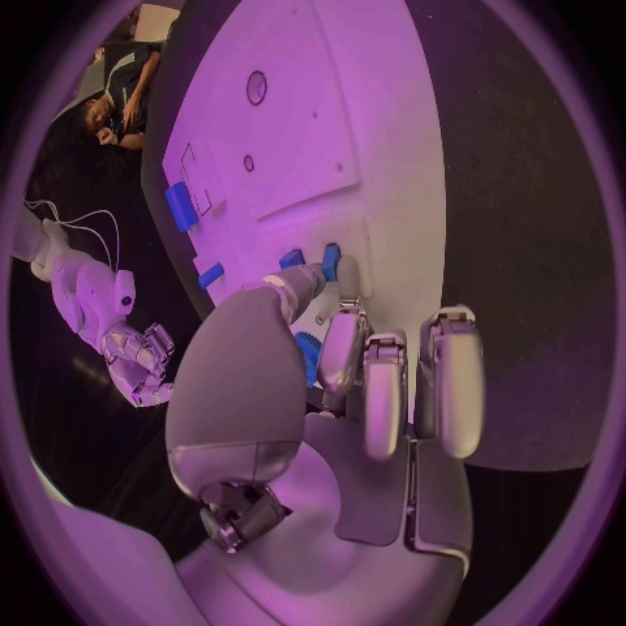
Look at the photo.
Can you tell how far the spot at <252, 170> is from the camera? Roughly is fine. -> 13 centimeters, roughly.
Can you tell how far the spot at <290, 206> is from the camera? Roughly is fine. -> 14 centimeters, roughly.
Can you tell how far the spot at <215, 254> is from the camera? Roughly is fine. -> 24 centimeters, roughly.
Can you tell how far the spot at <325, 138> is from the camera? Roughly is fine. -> 9 centimeters, roughly.
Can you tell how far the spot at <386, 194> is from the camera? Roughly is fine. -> 10 centimeters, roughly.
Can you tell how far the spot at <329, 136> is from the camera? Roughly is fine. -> 9 centimeters, roughly.
